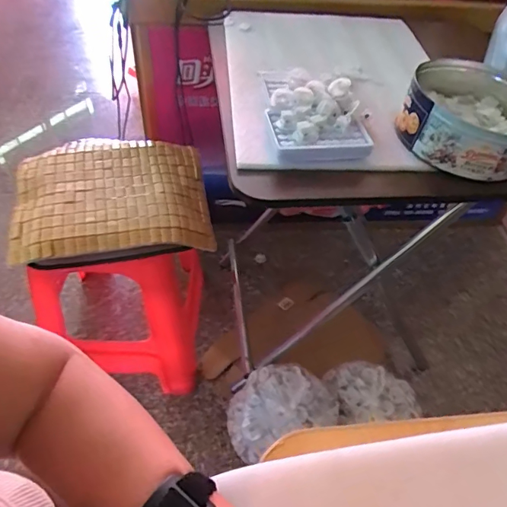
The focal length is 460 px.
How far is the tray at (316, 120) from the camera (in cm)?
63.9
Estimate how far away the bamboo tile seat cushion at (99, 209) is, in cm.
88.9
